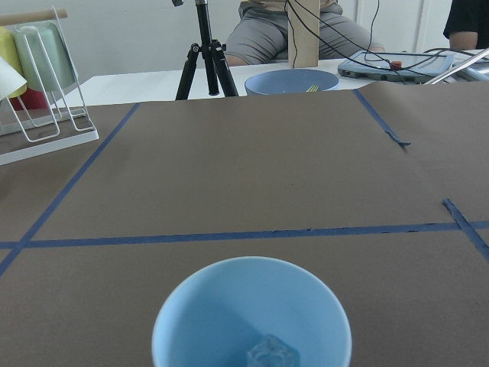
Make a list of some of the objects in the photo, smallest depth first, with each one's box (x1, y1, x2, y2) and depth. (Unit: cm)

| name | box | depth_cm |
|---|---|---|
| yellow cup | [0, 27, 27, 98] | 48.4 |
| white dish rack | [0, 7, 99, 165] | 56.6 |
| black tripod | [176, 0, 238, 100] | 67.3 |
| blue bowl | [244, 69, 339, 96] | 81.8 |
| wooden block | [287, 0, 320, 68] | 112.7 |

